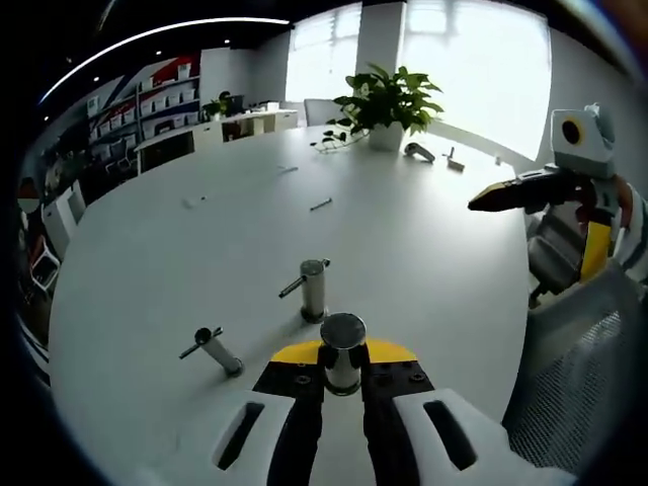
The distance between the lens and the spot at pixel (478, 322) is 0.201 m.
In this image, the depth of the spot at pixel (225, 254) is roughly 0.261 m.
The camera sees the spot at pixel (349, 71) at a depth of 2.295 m.
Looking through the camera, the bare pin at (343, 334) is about 0.087 m away.
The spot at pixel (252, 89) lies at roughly 3.762 m from the camera.
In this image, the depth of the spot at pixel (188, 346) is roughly 0.156 m.
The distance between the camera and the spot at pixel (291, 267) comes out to 0.253 m.
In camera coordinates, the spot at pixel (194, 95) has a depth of 2.860 m.
